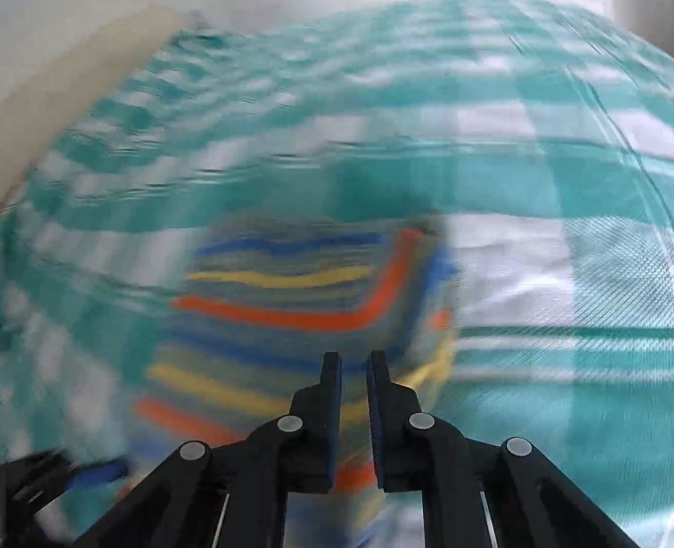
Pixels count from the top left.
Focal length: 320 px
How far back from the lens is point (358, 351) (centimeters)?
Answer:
About 16.3 centimeters
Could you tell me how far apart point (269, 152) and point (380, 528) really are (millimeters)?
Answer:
About 361 millimeters
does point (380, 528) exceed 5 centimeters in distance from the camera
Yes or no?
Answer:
Yes
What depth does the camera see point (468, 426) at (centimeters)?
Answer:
About 12.4 centimeters
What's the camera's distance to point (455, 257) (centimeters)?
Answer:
About 17.4 centimeters
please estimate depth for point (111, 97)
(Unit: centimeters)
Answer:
About 72.3 centimeters
